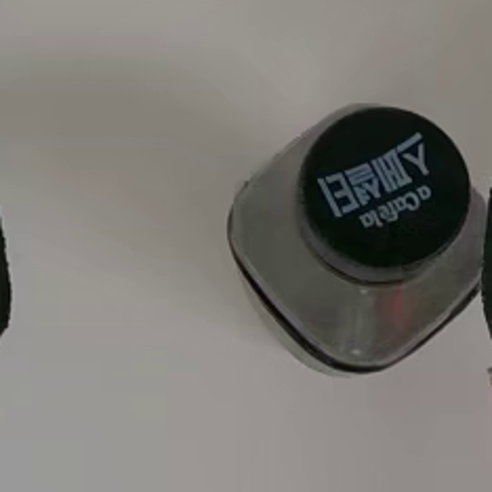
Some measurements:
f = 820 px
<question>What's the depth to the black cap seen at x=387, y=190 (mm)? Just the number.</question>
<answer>184</answer>
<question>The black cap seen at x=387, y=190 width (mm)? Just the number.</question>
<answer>38</answer>
